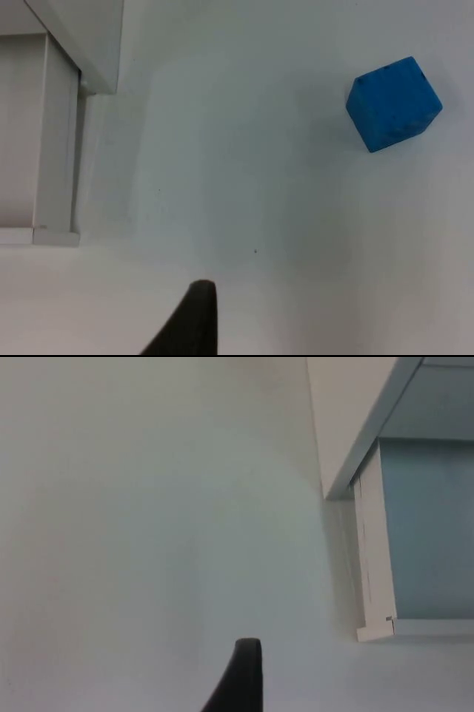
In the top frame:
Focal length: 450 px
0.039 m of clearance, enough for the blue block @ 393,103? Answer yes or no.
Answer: no
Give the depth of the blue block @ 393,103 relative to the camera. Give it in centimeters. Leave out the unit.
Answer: 34.6
